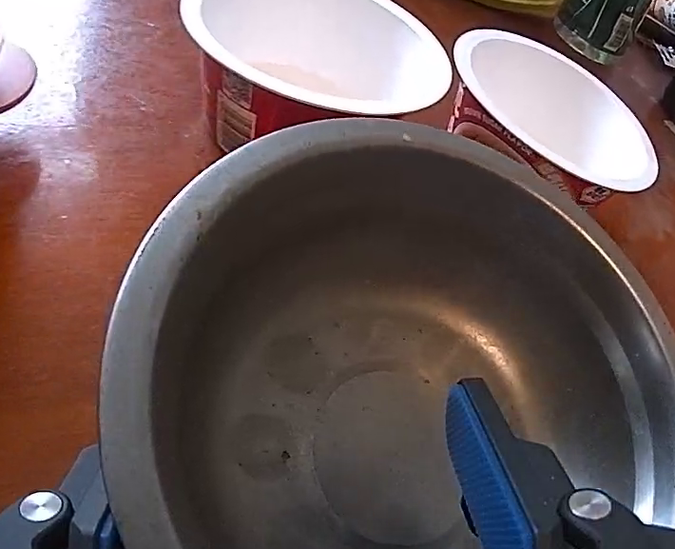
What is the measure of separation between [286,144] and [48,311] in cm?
9.7

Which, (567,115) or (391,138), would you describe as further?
(567,115)

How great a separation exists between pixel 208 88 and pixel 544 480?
180 millimetres

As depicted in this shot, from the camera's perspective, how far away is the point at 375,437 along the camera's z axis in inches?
5.70

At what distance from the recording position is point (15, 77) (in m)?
0.182

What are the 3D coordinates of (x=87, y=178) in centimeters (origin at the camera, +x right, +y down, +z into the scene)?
(-9.3, -3.5, 20.1)

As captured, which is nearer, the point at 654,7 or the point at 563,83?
the point at 563,83

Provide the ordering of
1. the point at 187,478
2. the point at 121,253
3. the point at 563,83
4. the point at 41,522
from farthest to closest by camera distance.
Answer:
1. the point at 563,83
2. the point at 121,253
3. the point at 187,478
4. the point at 41,522

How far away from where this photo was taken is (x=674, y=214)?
1.077 feet

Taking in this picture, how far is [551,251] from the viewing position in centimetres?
15.6

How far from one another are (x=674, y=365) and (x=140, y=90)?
0.231m

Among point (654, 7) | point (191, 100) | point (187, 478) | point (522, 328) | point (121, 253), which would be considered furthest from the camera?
point (654, 7)

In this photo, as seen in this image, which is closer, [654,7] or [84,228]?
[84,228]

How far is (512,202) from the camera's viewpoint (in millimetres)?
151

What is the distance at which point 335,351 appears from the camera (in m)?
0.149

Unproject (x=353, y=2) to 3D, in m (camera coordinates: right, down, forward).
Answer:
(0.008, -0.123, 0.246)

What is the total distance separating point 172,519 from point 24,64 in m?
0.183

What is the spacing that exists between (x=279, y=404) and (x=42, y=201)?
0.119m

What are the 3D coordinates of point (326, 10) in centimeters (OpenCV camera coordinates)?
(-0.5, -12.0, 24.9)

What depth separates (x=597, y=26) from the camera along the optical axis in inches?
16.10

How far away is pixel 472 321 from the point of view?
163 millimetres

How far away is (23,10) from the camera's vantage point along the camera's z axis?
0.822 ft

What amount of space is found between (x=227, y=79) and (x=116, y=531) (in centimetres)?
15.7
